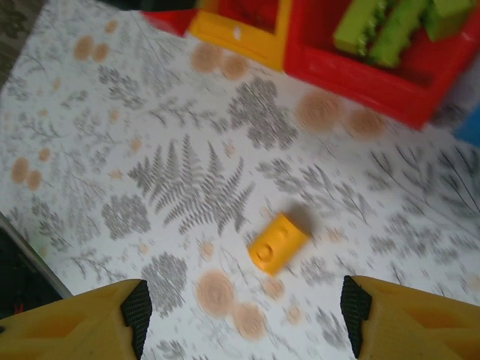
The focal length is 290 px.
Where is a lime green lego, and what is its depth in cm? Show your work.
Location: (402, 22)
Endpoints: (385, 23), (410, 36)
Span in the image = √((410 − 385)² + (36 − 23)²) = 28 px
Physical span ≈ 2.3 cm
Distance = focal length × physical span ÷ span in the image = 290 × 2.3 ÷ 28 = 23.8 cm
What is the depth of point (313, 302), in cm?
24.1
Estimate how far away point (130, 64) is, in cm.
37.5
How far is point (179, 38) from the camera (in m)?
0.35
